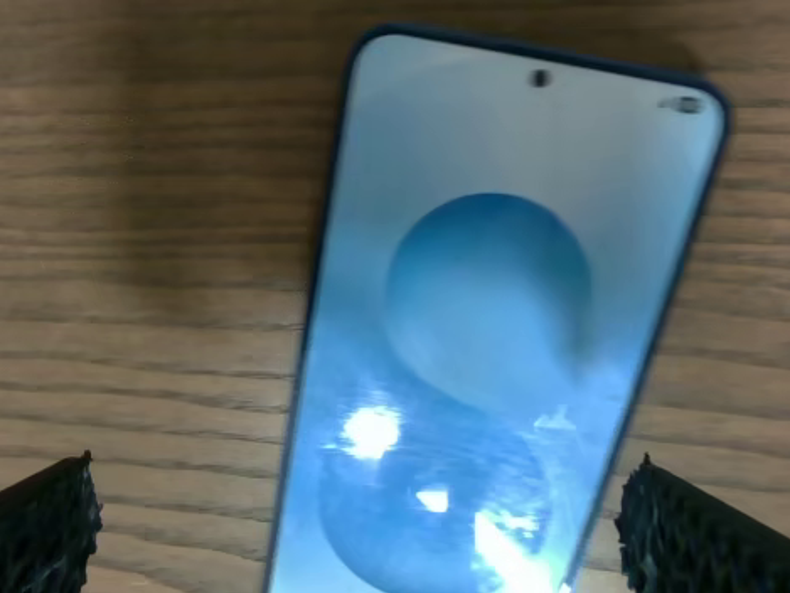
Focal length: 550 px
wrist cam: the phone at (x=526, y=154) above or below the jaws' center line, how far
Up 5.1 cm.
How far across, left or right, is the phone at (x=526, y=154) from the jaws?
Right 3.3 cm.
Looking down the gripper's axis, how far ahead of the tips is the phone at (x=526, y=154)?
3.9 cm.
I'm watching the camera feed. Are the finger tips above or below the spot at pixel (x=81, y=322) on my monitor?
Below.
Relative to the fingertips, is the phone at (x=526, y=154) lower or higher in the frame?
Higher.
